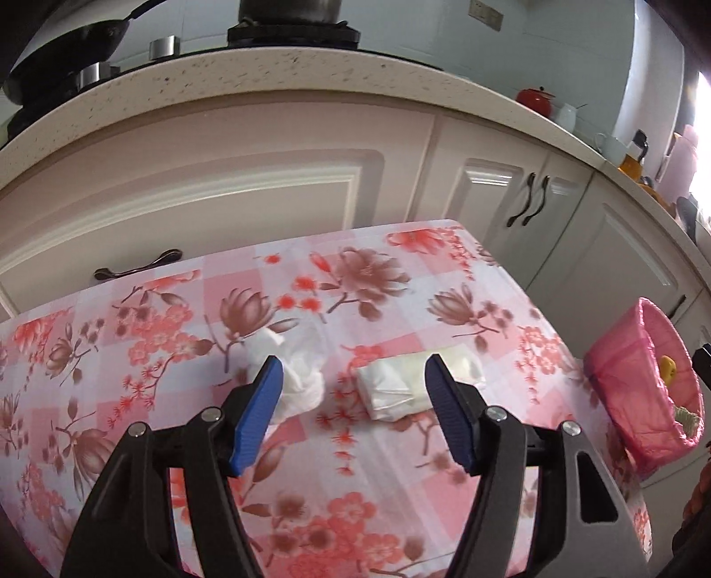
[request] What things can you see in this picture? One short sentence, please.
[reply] There are two grippers, two white items on a flowery tablecloth, a pink bin, pale cabinets, and a counter with a pan, a pot and other kitchen items.
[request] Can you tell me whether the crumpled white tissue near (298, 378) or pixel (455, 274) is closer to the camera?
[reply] crumpled white tissue near (298, 378)
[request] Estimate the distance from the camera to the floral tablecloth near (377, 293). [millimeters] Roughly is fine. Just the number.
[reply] 259
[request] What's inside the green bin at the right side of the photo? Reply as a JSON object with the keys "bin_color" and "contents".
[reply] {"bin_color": "pink, not green", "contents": "a yellow item and a pale greenish item"}
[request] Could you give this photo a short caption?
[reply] Robot grippers over a kitchen table
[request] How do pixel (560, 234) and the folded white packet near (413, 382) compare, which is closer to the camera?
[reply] folded white packet near (413, 382)
